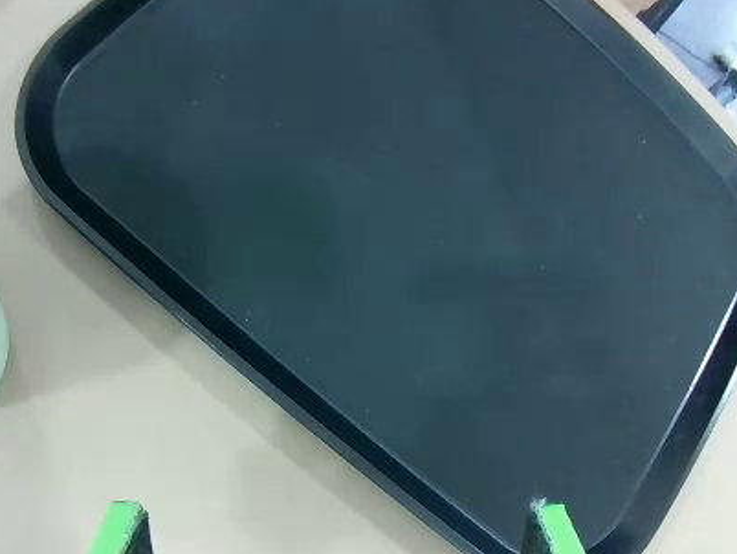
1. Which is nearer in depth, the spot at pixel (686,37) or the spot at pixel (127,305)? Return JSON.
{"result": "spot at pixel (127,305)"}
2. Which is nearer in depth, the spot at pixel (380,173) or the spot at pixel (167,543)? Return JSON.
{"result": "spot at pixel (167,543)"}
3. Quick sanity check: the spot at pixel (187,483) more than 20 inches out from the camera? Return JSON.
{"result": false}
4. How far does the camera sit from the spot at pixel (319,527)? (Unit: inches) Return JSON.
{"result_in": 10.0}
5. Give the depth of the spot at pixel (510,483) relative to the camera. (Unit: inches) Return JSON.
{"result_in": 10.7}
